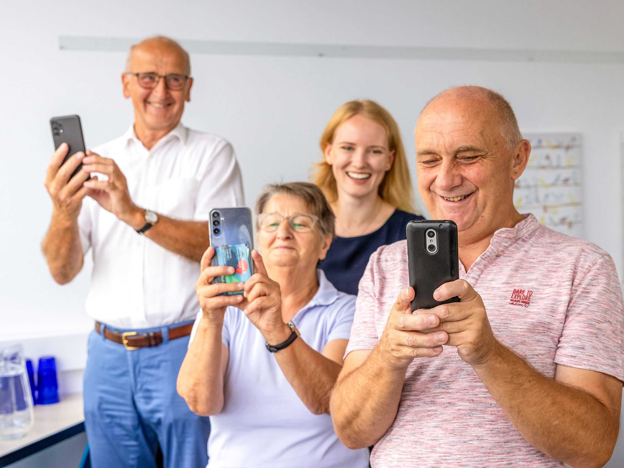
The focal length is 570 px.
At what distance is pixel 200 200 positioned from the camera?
6.91 feet

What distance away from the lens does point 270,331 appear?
1352 millimetres

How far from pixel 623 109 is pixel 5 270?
333 cm

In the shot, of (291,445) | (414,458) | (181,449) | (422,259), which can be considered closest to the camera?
(422,259)

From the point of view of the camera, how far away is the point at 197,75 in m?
2.70

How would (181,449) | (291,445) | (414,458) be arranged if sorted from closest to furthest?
(414,458), (291,445), (181,449)

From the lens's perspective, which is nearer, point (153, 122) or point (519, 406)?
point (519, 406)

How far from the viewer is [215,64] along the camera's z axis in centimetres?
271

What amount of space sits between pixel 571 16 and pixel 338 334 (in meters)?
2.56

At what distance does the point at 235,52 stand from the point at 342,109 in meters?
0.78

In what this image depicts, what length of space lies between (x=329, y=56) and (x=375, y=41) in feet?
0.85

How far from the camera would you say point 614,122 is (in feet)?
10.6

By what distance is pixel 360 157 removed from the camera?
2.17 m

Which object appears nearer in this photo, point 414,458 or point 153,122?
point 414,458

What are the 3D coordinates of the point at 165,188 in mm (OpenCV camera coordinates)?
(-535, -166, 2097)

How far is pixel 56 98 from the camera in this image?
2.56m

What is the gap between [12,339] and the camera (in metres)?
2.53

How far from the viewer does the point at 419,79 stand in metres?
2.96

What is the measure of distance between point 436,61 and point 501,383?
2.33 m

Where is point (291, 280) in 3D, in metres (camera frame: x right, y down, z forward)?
(-0.06, 0.13, 1.64)

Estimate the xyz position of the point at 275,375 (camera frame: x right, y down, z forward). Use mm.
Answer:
(-98, 377, 1518)

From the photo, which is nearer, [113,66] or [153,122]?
[153,122]

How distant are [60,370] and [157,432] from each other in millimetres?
880
